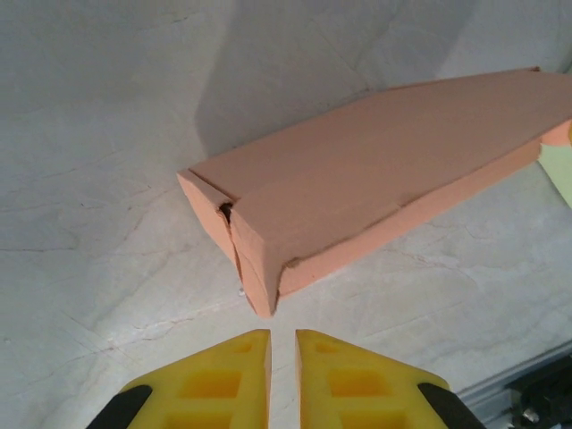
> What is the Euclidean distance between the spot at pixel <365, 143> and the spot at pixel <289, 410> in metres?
about 0.224 metres
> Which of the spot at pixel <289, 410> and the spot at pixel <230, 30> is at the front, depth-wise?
the spot at pixel <230, 30>
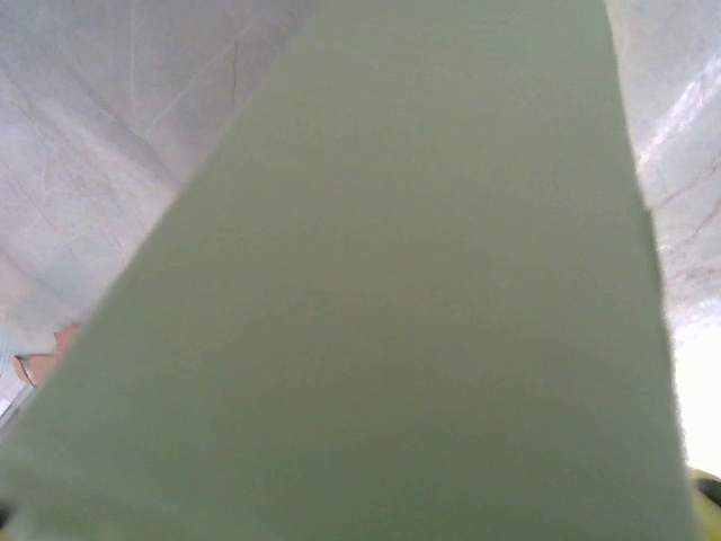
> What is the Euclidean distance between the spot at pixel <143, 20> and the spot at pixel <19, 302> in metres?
about 0.274 metres
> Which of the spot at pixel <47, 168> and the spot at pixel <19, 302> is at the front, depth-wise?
the spot at pixel <47, 168>
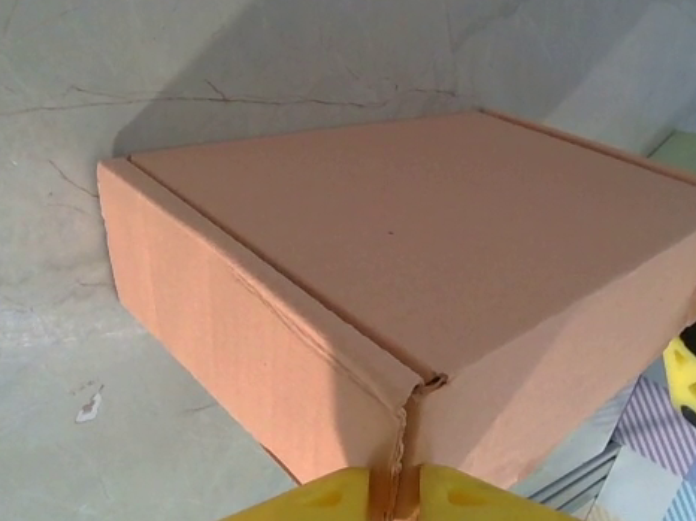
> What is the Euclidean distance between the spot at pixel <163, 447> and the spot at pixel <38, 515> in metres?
about 0.038 metres
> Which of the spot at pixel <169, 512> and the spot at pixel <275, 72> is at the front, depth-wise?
the spot at pixel <275, 72>
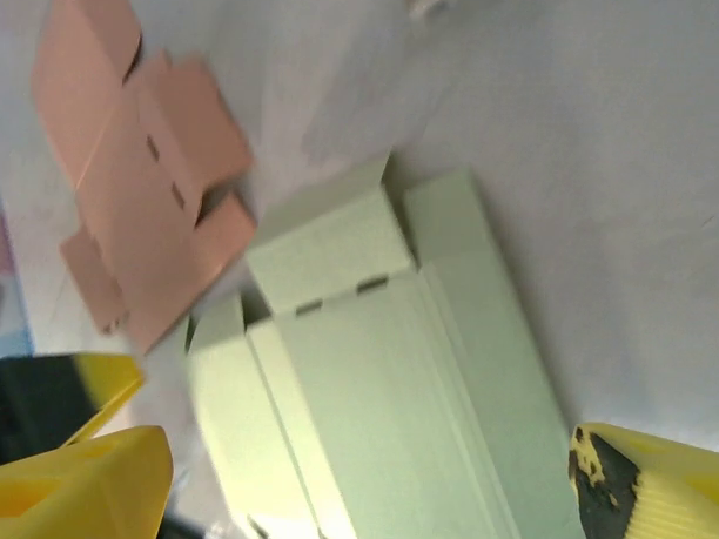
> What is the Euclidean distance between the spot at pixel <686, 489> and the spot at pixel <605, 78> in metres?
about 0.173 metres
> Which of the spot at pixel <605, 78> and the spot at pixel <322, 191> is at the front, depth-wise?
the spot at pixel <605, 78>
